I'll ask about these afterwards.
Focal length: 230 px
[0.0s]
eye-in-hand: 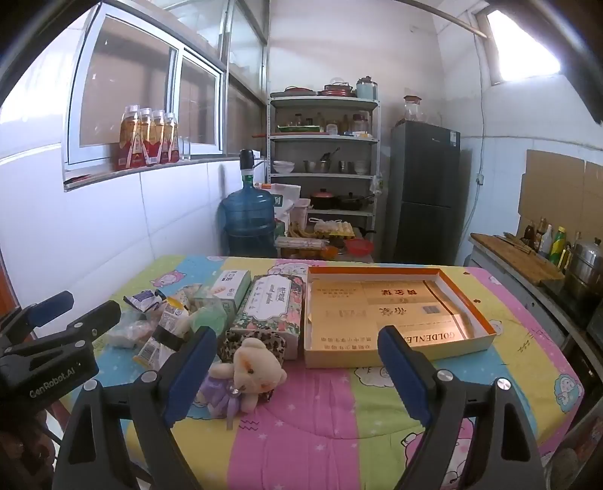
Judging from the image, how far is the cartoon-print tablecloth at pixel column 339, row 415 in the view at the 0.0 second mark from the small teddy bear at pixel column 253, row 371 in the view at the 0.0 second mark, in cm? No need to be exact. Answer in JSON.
{"value_cm": 11}
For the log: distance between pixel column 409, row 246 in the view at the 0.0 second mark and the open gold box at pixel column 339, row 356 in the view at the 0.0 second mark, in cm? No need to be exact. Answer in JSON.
{"value_cm": 198}
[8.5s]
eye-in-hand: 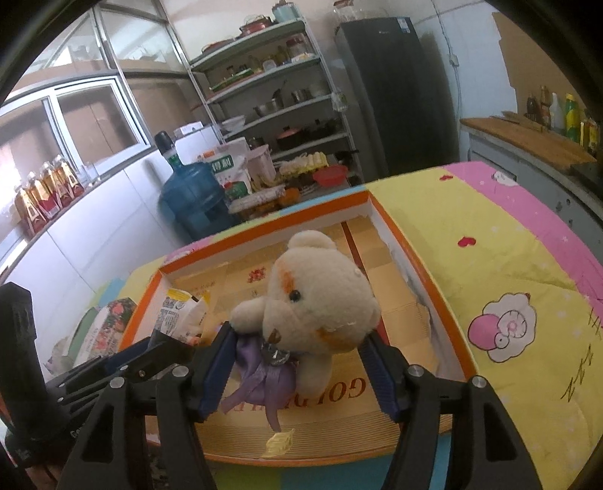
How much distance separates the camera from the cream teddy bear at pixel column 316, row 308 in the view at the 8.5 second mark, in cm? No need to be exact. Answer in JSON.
{"value_cm": 9}
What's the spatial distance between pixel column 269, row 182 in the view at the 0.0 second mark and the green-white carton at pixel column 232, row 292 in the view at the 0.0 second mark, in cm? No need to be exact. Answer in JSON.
{"value_cm": 187}
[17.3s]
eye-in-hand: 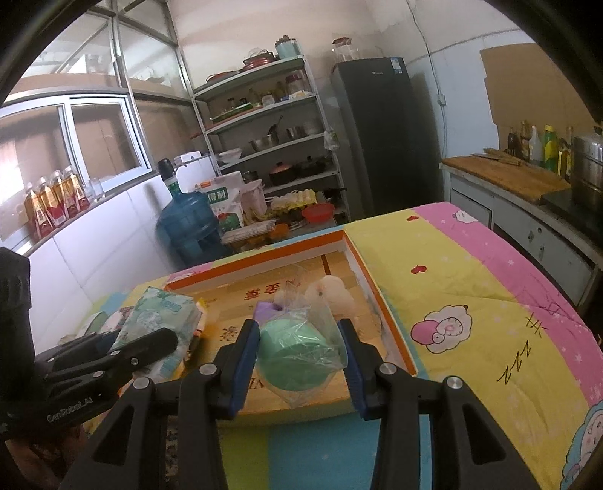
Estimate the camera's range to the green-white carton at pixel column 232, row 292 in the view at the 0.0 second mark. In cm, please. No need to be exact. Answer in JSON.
{"value_cm": 32}
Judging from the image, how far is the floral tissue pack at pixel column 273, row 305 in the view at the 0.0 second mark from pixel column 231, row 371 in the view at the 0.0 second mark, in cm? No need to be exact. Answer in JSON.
{"value_cm": 11}
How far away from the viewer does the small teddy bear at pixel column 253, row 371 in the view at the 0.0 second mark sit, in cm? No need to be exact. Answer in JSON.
{"value_cm": 20}
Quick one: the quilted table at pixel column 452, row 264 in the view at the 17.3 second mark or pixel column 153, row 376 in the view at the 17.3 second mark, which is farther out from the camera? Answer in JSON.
{"value": "quilted table at pixel column 452, row 264 in the view at the 17.3 second mark"}
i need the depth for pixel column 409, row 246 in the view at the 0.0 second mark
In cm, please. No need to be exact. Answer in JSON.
{"value_cm": 196}
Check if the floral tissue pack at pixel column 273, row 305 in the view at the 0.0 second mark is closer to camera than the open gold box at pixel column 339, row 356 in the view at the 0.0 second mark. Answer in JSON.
{"value": false}
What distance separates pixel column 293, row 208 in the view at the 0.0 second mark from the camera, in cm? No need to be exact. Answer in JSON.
{"value_cm": 154}
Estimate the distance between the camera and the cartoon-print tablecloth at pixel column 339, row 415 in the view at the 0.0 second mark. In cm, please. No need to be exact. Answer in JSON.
{"value_cm": 21}
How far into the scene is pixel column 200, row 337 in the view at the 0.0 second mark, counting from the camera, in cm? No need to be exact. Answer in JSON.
{"value_cm": 10}
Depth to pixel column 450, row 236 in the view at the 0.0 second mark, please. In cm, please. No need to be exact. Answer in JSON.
{"value_cm": 189}
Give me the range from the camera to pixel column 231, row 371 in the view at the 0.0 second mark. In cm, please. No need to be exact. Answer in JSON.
{"value_cm": 21}
